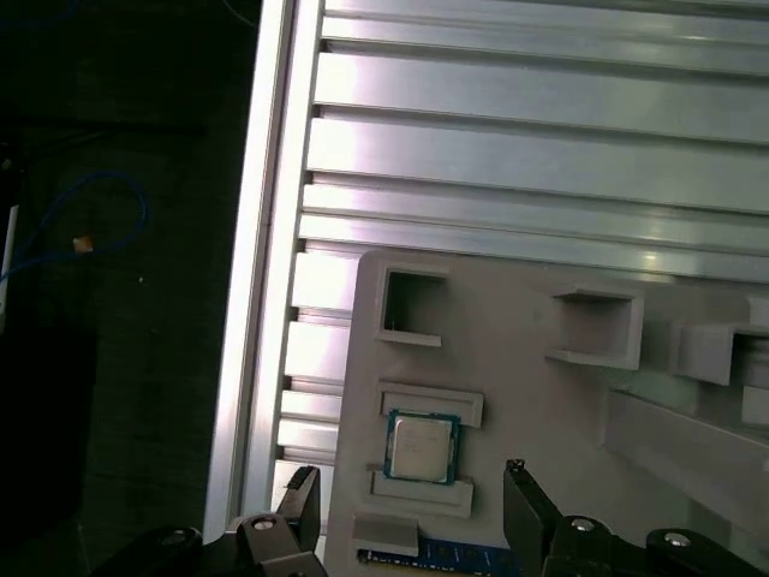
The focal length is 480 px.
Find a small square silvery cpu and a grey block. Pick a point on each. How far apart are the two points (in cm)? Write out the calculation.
Small square silvery cpu: pixel (423, 439), depth ≈ 24.8 cm
Grey block: pixel (421, 399), depth ≈ 25.4 cm
Gap in the image plane ≈ 2.0 cm
Depth gap = 25.4 − 24.8 = 0.6 cm
Distance = √(gap in the image plane² + depth gap²) = √(2.0² + 0.6²) = 2.1 cm
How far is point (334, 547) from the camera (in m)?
0.26
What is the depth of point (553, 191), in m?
0.27
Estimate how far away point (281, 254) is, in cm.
27.6
